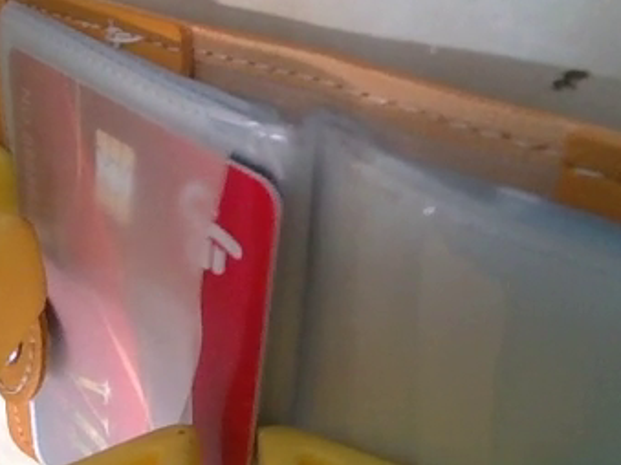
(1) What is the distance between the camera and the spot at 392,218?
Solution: 71 mm
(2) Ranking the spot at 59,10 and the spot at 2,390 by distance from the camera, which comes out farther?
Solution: The spot at 2,390
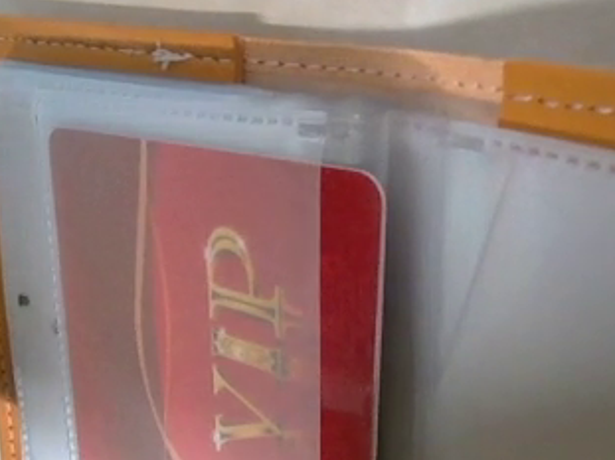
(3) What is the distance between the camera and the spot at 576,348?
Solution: 80 mm
